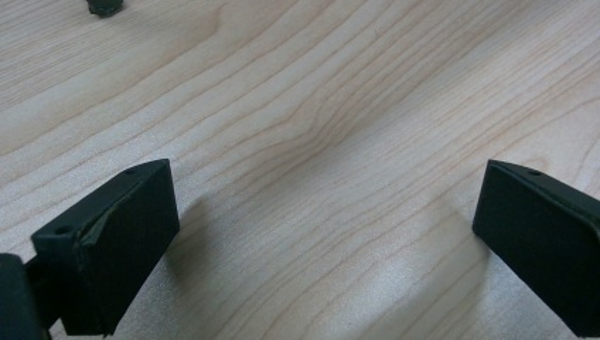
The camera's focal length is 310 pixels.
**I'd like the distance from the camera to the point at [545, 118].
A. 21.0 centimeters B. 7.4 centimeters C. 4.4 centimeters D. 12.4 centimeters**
D

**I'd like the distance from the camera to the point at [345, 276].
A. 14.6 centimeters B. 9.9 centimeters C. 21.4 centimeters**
B

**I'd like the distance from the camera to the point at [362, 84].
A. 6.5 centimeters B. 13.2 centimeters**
B

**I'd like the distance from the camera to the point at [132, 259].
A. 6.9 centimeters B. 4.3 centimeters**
A

